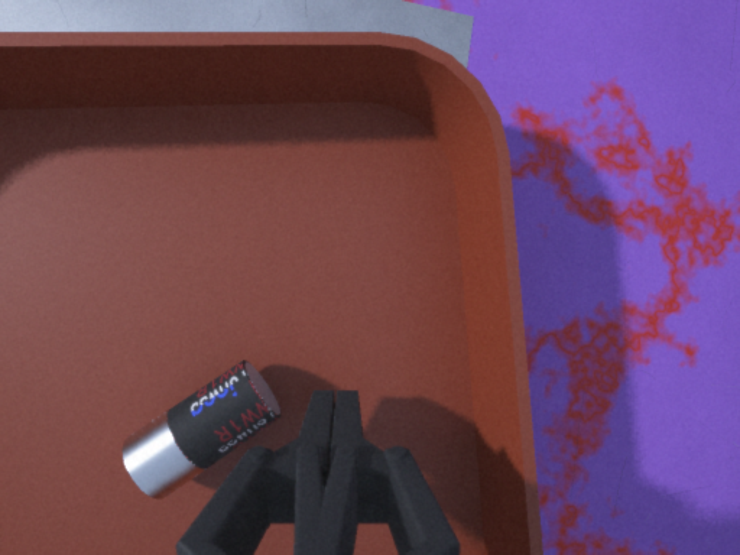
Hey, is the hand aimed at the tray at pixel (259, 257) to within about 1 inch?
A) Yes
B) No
B)

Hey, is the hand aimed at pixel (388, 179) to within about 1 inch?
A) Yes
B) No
B)

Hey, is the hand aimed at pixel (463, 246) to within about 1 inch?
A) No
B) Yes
A)

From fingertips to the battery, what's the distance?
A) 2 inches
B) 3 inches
A)

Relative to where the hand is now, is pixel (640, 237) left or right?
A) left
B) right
B)

